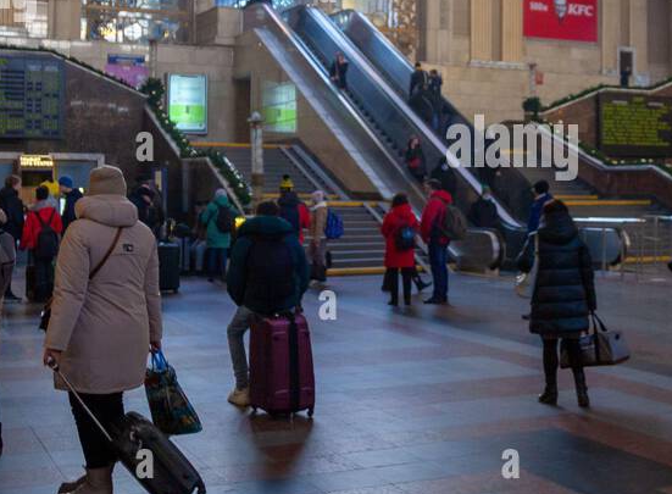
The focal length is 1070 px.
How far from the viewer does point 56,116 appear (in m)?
21.4

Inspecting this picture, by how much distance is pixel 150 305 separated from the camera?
16.5ft

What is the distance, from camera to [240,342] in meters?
7.40

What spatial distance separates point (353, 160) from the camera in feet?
68.3

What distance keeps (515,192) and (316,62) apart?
7291 millimetres

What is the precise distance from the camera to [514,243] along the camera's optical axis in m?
17.1

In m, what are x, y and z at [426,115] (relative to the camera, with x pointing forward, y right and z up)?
(21.45, 1.83, 2.66)

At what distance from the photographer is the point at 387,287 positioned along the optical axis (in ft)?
43.0

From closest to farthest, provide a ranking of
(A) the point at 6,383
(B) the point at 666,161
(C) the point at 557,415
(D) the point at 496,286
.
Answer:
(C) the point at 557,415, (A) the point at 6,383, (D) the point at 496,286, (B) the point at 666,161

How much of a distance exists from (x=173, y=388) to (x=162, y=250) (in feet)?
30.2

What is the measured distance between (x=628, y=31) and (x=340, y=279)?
20.6 metres

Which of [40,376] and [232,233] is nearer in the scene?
[40,376]

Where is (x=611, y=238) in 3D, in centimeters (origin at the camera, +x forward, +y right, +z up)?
(1752, 463, 13)

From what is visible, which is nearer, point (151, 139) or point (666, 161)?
point (151, 139)

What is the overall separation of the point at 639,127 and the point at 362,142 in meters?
8.17

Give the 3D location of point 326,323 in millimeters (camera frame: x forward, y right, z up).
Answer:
(11285, -79, -795)

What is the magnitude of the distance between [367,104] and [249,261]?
636 inches

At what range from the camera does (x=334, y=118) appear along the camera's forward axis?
73.1ft

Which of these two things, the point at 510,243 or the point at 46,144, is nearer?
the point at 510,243

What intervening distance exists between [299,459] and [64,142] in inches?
660

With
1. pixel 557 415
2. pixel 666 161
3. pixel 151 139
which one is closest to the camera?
pixel 557 415

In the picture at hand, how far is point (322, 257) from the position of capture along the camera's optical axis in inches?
575

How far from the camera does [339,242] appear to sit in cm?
1782
